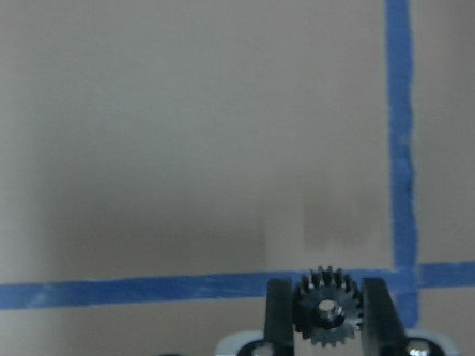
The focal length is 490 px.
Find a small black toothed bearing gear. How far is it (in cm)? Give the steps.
Pixel: (328, 306)
Opposite edges: (327, 267), (327, 343)
Size in pixels = 343 - 267 = 76 px
Actual size: about 2.3 cm
Depth = focal length * actual size / size in pixels = 490 * 2.3 / 76 = 14.8 cm
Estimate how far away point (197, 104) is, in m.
0.20
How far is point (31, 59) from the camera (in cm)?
19.6
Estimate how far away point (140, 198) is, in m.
0.20
